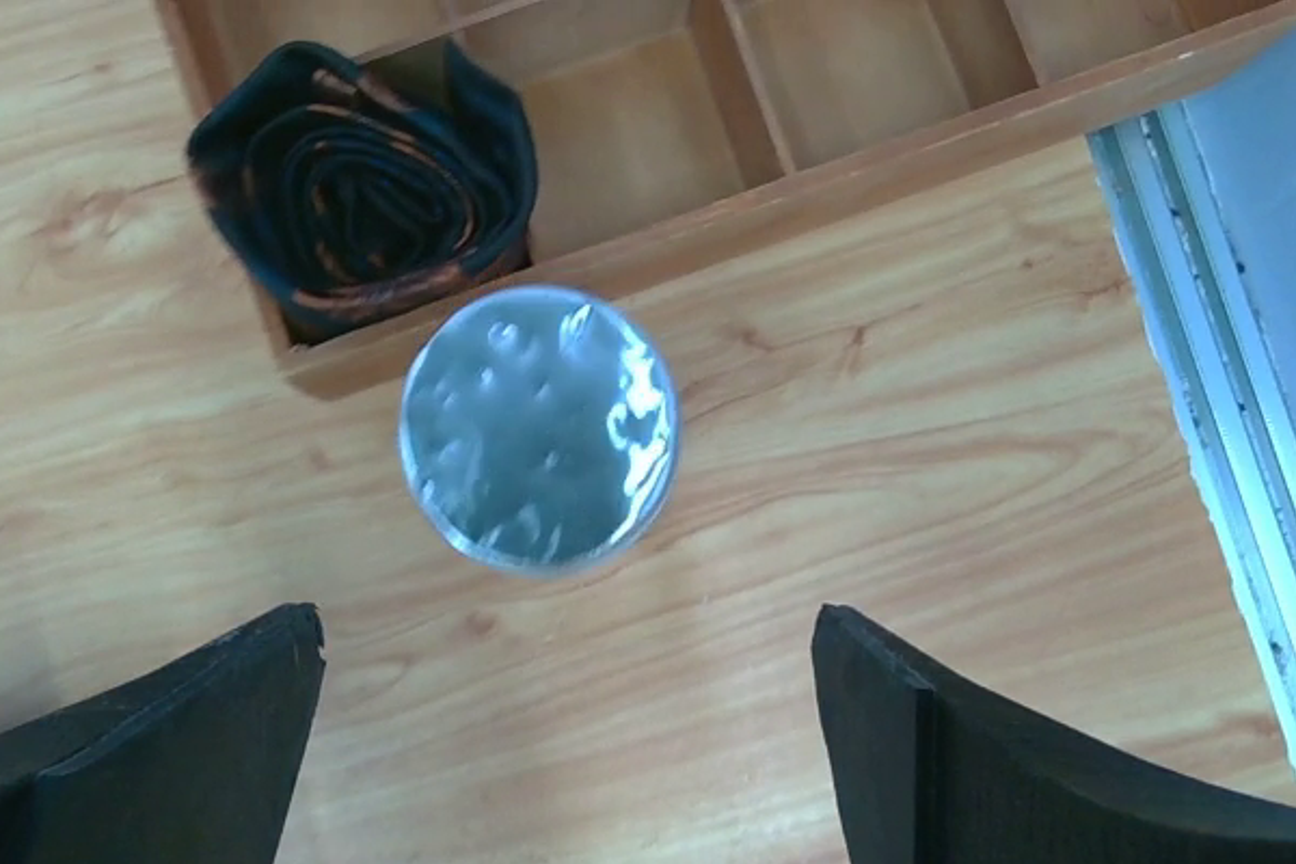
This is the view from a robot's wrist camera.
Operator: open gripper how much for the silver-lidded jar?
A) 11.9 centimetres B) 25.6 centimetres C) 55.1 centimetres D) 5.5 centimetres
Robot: D
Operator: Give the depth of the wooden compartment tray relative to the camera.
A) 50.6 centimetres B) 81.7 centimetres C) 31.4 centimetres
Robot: C
